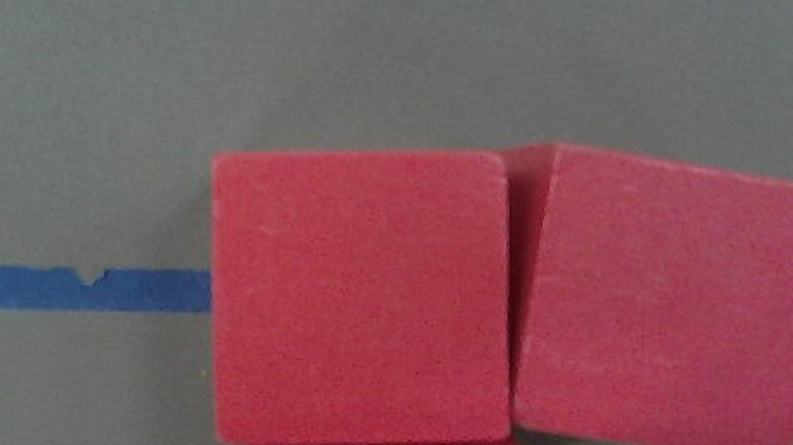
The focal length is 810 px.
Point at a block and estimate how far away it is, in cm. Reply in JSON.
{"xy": [668, 277], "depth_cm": 14.4}
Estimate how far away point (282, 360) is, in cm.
14.1
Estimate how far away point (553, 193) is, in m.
0.143
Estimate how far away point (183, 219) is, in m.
0.187
